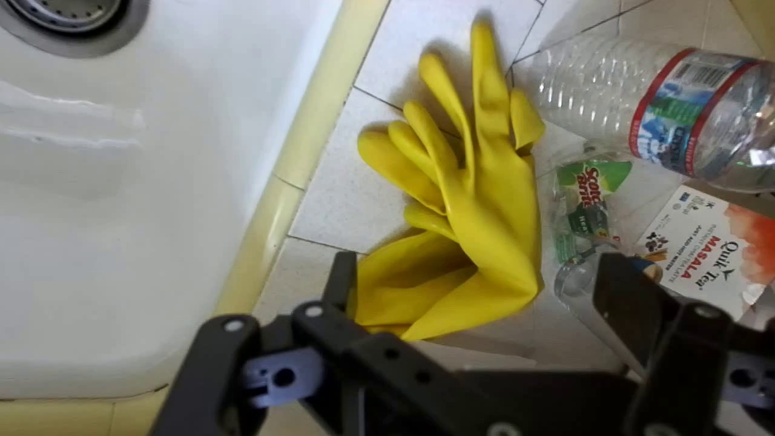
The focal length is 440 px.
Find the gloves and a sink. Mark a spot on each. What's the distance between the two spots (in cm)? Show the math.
Gloves: pixel (496, 218), depth ~ 28.9 cm
Sink: pixel (164, 200), depth ~ 28.9 cm
Offset across the image ~ 21.7 cm
Depth offset = 28.9 - 28.9 = 0.0 cm
Total distance = sqrt(offset across the image**2 + depth offset**2) = sqrt(21.7**2 + 0.0**2) = 21.7 cm
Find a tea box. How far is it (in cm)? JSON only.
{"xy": [715, 249], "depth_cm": 46.3}
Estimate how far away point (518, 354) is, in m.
0.514
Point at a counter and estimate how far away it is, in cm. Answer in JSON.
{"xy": [339, 188], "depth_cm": 30.9}
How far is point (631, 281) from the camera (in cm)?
13.6
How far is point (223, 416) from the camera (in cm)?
8.1
